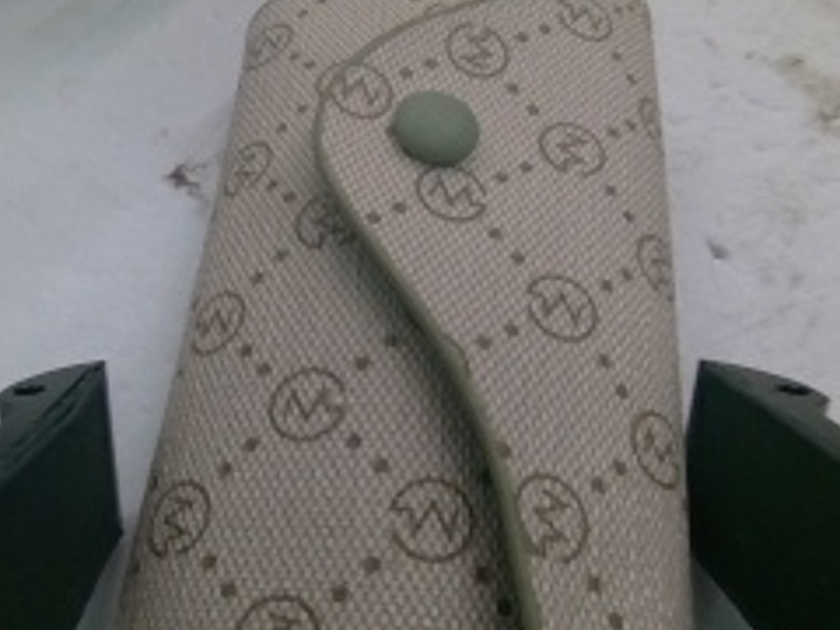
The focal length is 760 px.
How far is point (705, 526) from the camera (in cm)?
8.7
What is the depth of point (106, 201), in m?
0.129
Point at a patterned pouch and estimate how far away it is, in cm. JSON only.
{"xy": [407, 547], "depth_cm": 7.4}
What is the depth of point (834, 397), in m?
0.110
